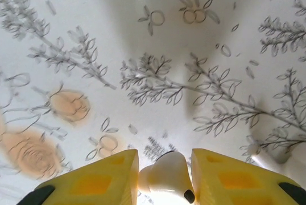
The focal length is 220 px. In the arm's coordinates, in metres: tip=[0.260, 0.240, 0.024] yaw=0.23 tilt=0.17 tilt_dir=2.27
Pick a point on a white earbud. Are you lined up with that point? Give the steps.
White earbud: at (166, 173)
Spot straight below the gripper: (165, 159)
Gap right in the image ≈ 0.001 m
Gap up in the image ≈ -0.002 m
Image right, in the arm's axes = (cos(yaw), sin(yaw)) = (cos(0.23), sin(0.23)) = (0.974, 0.228)
Image up, in the arm's axes = (-sin(yaw), cos(yaw)) = (-0.228, 0.974)
Move = gap right × image right + gap up × image up = 0.001 × (0.974, 0.228) + (-0.002) × (-0.228, 0.974) = (0.001, -0.002) m
Goal = tip + move = (0.260, 0.240) + (0.001, -0.002) = (0.261, 0.238) m
Distance to move = √(0.001² + (-0.002)²) = 0.002 m
Lined up (within 0.02 m)? 0.002 < 0.02, so yes
